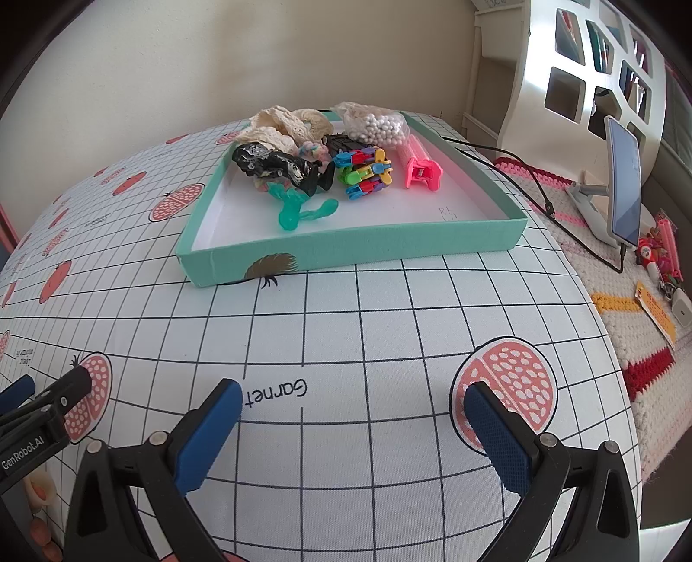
Using depth, how far is the pink clip at (422,167) from the point at (226,93)?
54.0cm
which one is more distant the point at (500,280) or the point at (226,93)
the point at (226,93)
Could you estimate how far the teal clip at (295,211) is from the camera?
17.5cm
What is the distance between the shallow teal tray at (346,251) and the teal clip at (295,211), measured point to point?
5.6cm
closer one? the shallow teal tray at (346,251) / the pink clip at (422,167)
the shallow teal tray
